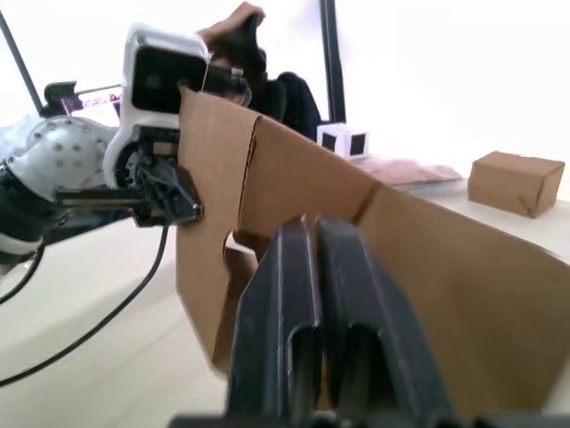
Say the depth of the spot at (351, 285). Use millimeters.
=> 67 mm
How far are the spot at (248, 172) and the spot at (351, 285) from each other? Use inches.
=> 2.2 in
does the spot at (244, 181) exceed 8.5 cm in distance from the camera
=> yes
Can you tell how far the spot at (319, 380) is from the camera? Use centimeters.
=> 6.8 cm
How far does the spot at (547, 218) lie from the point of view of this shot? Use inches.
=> 19.7 in
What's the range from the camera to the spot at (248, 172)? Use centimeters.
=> 10.9 cm
